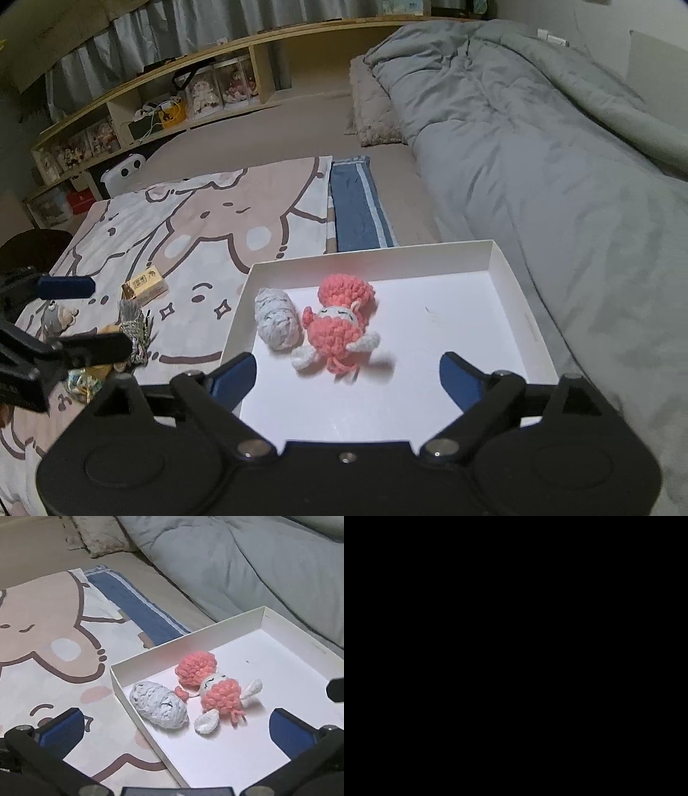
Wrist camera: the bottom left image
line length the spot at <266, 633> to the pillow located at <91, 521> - 24.5 inches
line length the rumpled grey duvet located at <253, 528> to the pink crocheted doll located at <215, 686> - 17.2 inches
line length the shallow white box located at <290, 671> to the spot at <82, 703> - 13.3 inches
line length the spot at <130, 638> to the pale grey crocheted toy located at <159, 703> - 6.8 inches
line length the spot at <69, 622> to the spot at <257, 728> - 14.8 inches
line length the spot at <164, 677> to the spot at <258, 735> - 6.4 inches
